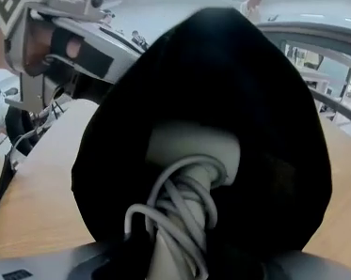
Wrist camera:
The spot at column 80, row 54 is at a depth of 9.6 centimeters.
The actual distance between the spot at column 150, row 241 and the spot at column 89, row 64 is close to 14.3 centimeters.
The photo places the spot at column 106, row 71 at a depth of 10.6 centimeters.
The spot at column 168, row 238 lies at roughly 7.5 centimeters from the camera.
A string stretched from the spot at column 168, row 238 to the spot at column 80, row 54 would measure 15.0 centimeters.
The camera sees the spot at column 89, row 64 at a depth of 10.1 centimeters.
